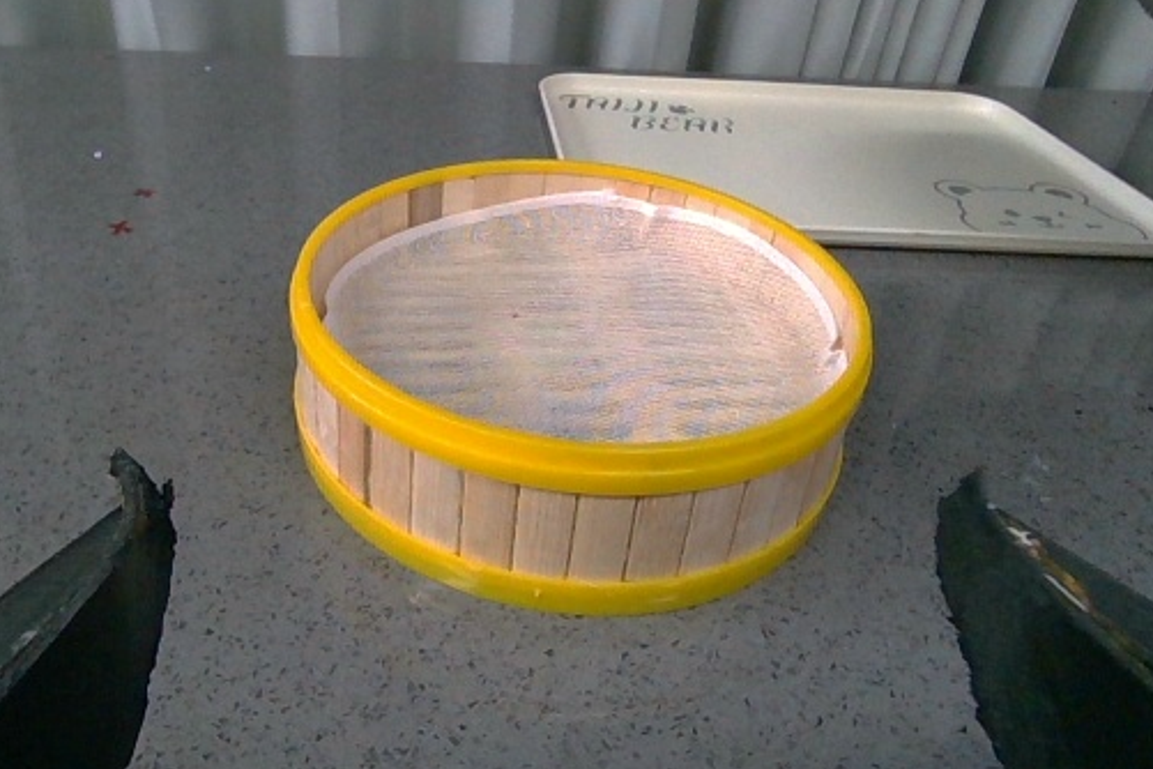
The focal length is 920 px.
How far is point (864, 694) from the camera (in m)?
0.272
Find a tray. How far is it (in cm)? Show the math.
Pixel: (854, 157)
Endpoints: (554, 151), (1120, 179)
Apparent span = √((1120 - 554)² + (179 - 151)²) = 567 px
Real span ≈ 38.8 cm
Depth = focal length × real span / apparent span = 920 × 38.8 / 567 = 63.0 cm
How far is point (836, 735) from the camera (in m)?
0.260
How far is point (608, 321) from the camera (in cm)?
39.5
